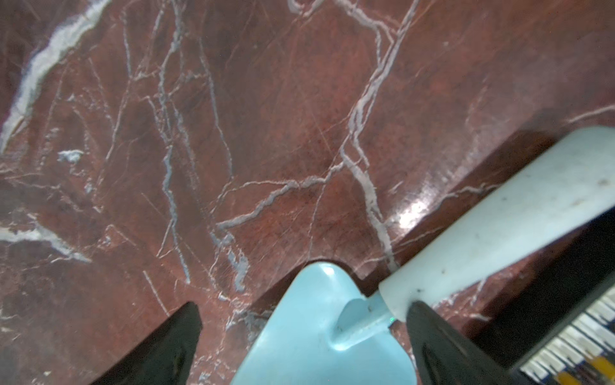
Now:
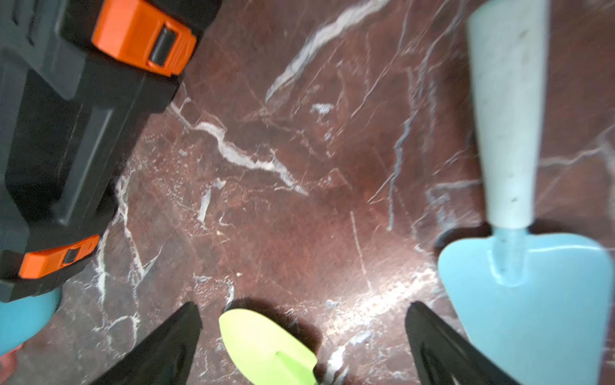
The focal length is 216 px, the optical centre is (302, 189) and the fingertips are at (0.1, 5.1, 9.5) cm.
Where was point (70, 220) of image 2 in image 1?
out of view
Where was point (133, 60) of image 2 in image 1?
out of view
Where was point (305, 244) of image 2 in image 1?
[108, 320]
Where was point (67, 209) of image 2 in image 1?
out of view
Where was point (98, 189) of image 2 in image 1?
out of view
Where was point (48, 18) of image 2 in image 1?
out of view
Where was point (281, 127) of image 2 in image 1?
[32, 185]
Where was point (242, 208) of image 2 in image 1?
[21, 292]
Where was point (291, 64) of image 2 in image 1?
[15, 103]
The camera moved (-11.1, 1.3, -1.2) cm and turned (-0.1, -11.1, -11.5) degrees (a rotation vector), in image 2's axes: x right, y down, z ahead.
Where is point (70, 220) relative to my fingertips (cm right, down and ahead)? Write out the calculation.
Same point in image 1: out of view, so can't triangulate
Depth ≈ 19.2 cm
Right of the camera ≈ -20.6 cm
Down from the camera ≈ 2.6 cm
Offset = (right, down, depth) − fingertips = (-20.6, 2.6, 19.2) − (0.1, 5.1, 9.5) = (-20.7, -2.5, 9.7) cm
Between the fingers? no
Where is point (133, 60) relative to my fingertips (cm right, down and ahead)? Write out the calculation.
Same point in image 1: out of view, so can't triangulate
Depth ≈ 13.8 cm
Right of the camera ≈ -10.8 cm
Down from the camera ≈ -7.7 cm
Offset = (right, down, depth) − fingertips = (-10.8, -7.7, 13.8) − (0.1, 5.1, 9.5) = (-10.9, -12.8, 4.3) cm
Between the fingers? no
